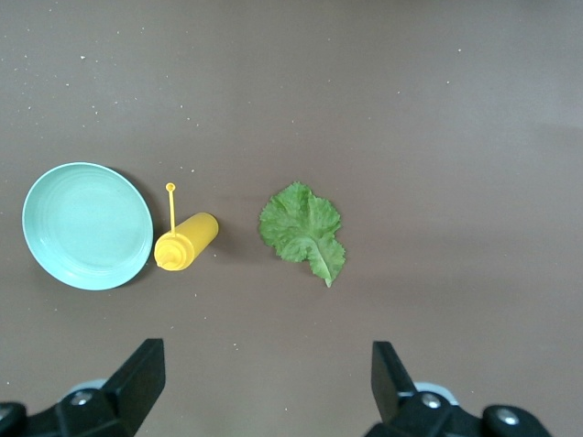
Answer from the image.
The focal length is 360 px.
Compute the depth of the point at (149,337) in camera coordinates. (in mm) The camera is 597 millimetres from the point at (149,337).
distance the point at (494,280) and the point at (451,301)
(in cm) I get 7.6 centimetres.
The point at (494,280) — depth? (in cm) The camera is 56.7 centimetres from the point at (494,280).
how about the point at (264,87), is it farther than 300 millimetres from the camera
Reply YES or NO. YES.
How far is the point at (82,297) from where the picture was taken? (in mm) Around 585 millimetres.
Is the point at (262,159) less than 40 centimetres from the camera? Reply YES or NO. NO.
